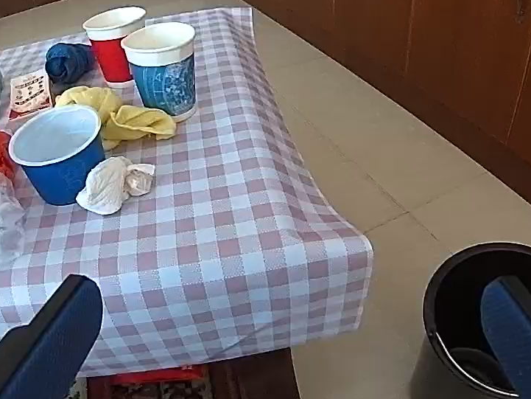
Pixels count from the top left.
**Before I do anything, I need to know how wide the white tissue at (112, 179) is. [centimeters] A rough figure will do.**
~3 centimetres

**From this vantage point, how far off is the yellow cloth at (124, 122)? [centimeters] A rough figure will do.**
~40 centimetres

